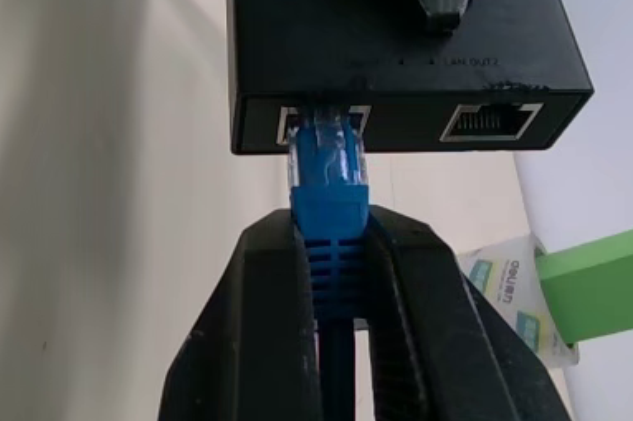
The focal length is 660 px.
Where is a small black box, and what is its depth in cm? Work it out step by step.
Pixel: (324, 33)
Opposite edges: (231, 24), (568, 20)
Size in pixels = sqrt((568 - 231)^2 + (24 - 20)^2) = 337 px
Physical size: about 5.3 cm
Distance from the camera = focal length * physical size / size in pixels = 660 * 5.3 / 337 = 10.4 cm
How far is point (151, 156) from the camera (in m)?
0.22
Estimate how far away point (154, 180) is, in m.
0.21
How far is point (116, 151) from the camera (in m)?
0.20
